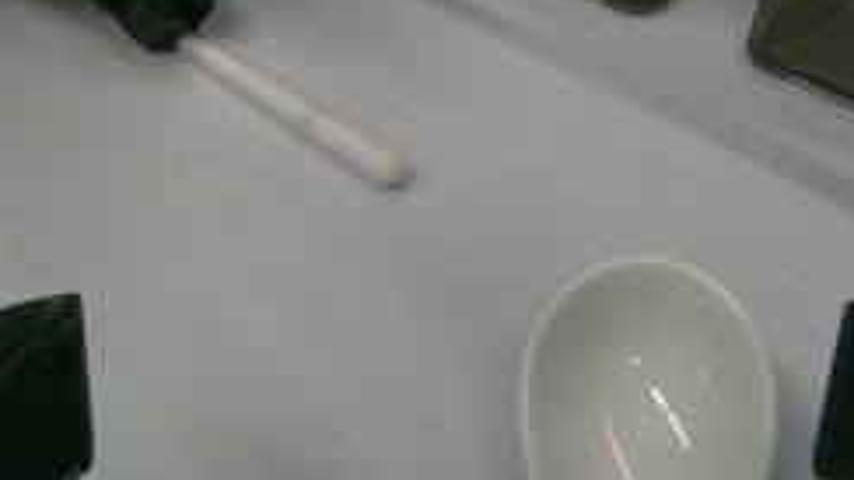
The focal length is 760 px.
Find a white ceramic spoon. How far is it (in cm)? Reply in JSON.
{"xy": [649, 390], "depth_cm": 13.9}
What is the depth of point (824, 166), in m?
0.18
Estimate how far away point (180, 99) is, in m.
0.23
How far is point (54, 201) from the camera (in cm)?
20.7
